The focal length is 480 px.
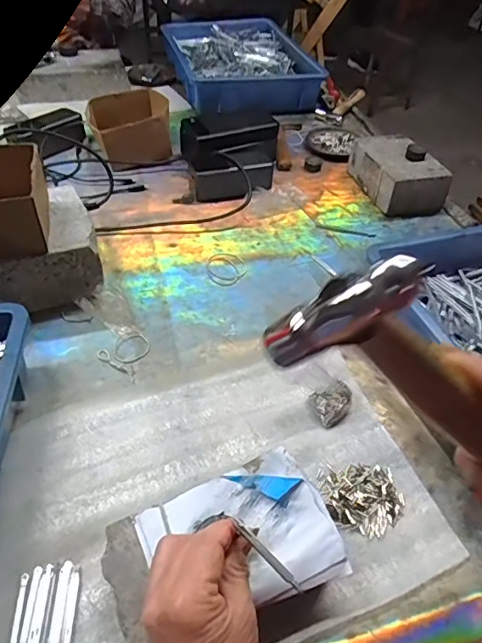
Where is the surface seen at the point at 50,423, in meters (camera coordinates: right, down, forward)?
(-0.179, 0.096, 0.451)

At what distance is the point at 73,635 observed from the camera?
34.2 centimetres

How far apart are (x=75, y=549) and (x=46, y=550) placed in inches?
0.87

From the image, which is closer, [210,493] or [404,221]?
[210,493]

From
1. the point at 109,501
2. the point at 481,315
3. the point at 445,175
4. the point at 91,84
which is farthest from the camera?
the point at 91,84

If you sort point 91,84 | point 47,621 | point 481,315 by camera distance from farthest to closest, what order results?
1. point 91,84
2. point 481,315
3. point 47,621

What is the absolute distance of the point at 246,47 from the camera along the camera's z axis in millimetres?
1097

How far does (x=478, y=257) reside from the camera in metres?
0.635

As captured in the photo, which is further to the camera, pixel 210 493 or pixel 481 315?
pixel 481 315

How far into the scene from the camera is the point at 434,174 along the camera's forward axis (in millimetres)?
734

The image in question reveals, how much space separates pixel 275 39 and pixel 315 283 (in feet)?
2.479

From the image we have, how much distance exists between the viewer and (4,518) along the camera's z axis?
39.0cm

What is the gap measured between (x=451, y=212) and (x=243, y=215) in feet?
1.057

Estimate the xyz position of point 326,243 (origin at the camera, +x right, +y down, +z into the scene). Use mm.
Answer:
(122, -111, 686)

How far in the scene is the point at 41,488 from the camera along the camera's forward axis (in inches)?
16.02

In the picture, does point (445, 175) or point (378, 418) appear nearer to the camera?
point (378, 418)

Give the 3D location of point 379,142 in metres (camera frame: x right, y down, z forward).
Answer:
(0.222, -0.286, 0.771)

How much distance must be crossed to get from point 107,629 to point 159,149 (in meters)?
0.682

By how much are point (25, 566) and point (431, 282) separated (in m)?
0.509

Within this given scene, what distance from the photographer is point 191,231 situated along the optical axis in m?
0.684

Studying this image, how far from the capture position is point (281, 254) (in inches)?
26.35

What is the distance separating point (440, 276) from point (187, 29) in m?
0.941

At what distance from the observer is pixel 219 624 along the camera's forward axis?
0.868ft
